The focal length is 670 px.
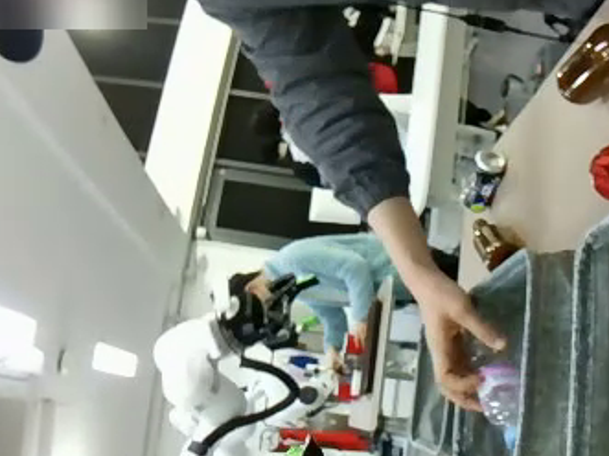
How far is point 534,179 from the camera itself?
0.88 metres

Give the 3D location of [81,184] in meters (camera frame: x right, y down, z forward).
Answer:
(-1.319, -0.260, 3.831)

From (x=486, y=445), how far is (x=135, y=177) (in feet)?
14.29

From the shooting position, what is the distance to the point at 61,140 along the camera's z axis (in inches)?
137.24

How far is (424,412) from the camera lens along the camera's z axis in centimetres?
110.2

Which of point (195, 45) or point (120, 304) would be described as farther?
point (195, 45)

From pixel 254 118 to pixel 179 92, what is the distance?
71.3cm

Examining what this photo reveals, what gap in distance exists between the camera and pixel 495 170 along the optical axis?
1049 millimetres

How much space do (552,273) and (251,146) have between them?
548.8 centimetres

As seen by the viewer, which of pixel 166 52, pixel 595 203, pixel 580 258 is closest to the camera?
pixel 580 258

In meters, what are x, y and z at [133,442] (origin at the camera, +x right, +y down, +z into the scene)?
(-1.432, 1.736, 5.217)

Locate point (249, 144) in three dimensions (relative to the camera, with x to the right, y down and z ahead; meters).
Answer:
(-0.499, -0.746, 5.955)

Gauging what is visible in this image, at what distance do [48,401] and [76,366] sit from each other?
430 mm

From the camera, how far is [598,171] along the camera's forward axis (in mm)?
538

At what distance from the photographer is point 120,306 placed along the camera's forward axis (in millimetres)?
4769

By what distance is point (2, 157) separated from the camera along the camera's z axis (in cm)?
284.6

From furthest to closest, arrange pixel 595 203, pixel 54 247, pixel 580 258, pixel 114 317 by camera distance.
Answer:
1. pixel 114 317
2. pixel 54 247
3. pixel 595 203
4. pixel 580 258

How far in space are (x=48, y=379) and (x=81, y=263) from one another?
765 mm

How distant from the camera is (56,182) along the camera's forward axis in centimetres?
346.9

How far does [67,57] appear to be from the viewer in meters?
3.40

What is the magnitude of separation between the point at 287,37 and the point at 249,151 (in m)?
5.20

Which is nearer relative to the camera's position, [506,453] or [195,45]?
[506,453]

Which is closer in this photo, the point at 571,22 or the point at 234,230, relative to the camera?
the point at 571,22
